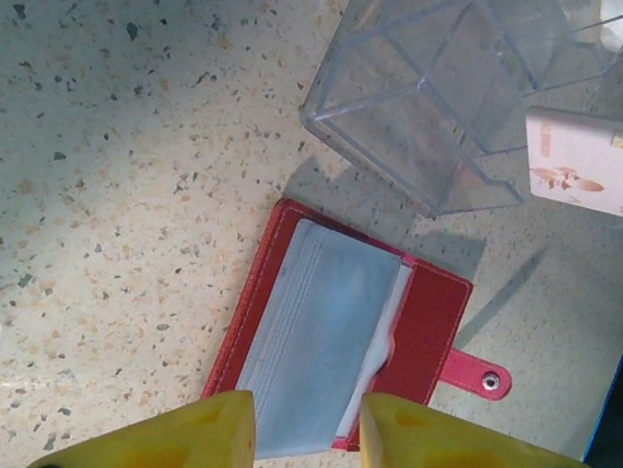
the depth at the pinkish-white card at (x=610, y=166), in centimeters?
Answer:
15.7
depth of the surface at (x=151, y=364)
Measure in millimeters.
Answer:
165
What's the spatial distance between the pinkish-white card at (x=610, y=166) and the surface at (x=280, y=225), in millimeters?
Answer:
110
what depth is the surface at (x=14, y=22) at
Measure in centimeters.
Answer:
11.6
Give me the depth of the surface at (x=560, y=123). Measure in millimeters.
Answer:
147
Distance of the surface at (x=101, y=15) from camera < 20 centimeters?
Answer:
Yep.
